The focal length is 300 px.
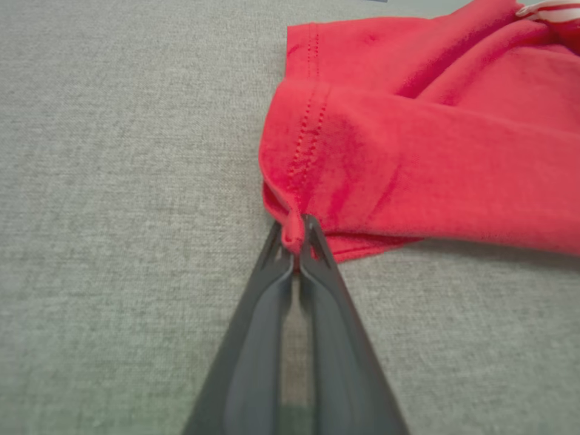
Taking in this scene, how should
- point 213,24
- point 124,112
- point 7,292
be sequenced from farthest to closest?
point 213,24 → point 124,112 → point 7,292

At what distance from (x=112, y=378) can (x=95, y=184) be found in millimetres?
64

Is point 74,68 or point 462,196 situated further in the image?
point 74,68

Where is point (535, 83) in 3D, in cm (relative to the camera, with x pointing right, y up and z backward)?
(14.3, 7.8, -16.5)

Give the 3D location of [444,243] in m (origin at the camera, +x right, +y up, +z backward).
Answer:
(0.055, -0.009, -0.105)

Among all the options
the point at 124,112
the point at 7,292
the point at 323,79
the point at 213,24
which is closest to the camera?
the point at 7,292

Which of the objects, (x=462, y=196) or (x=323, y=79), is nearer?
(x=462, y=196)

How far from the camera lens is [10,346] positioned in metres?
0.074

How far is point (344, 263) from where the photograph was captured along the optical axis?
9.9 cm

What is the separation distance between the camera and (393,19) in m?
0.183

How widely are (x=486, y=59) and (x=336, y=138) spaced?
0.139 metres

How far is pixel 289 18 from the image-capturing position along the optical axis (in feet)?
0.645

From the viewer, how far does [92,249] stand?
0.090 meters

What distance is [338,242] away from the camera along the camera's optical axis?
10.2cm

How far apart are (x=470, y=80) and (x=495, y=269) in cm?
11.3

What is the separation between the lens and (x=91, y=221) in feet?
0.312

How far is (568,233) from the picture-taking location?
9.7cm

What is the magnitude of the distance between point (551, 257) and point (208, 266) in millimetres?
122

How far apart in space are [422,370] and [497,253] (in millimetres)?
52

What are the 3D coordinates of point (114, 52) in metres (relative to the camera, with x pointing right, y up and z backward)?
(-0.093, 0.088, -0.151)

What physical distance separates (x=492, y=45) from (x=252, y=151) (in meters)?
0.168

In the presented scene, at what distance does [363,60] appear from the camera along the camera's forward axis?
6.31 inches

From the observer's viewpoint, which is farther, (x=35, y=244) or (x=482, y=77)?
(x=482, y=77)
